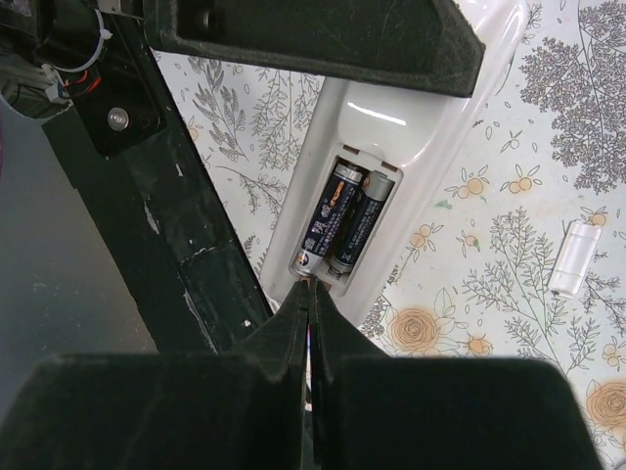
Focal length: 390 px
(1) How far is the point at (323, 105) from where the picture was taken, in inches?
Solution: About 4.9 inches
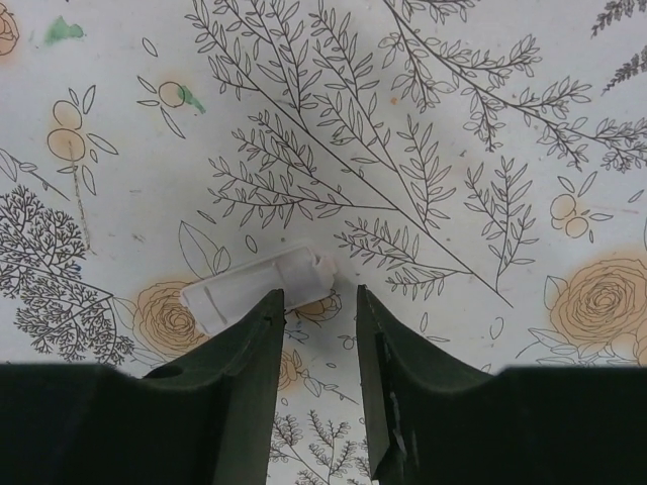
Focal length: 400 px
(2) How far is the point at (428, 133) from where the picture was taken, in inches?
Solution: About 5.2 inches
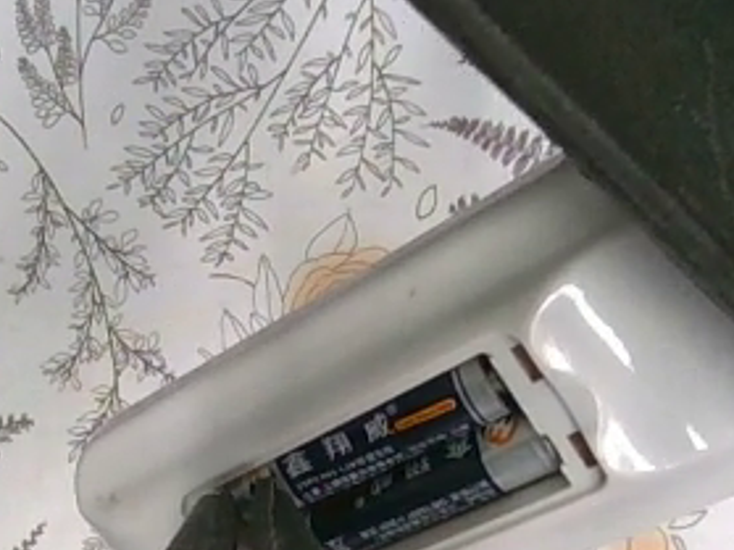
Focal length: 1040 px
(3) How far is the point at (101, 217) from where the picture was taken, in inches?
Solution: About 10.6 inches
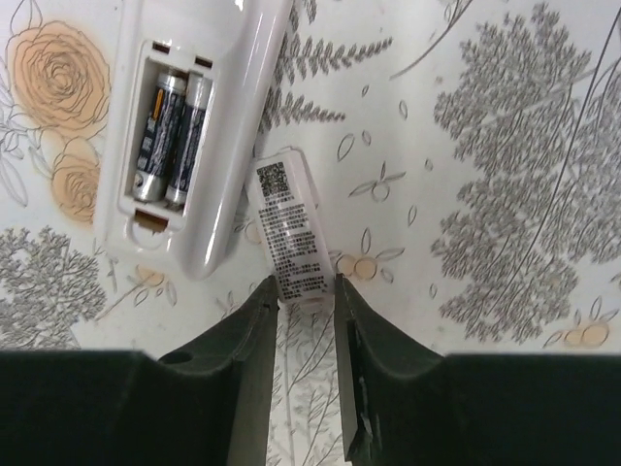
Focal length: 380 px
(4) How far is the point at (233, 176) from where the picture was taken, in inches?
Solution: About 5.1 inches
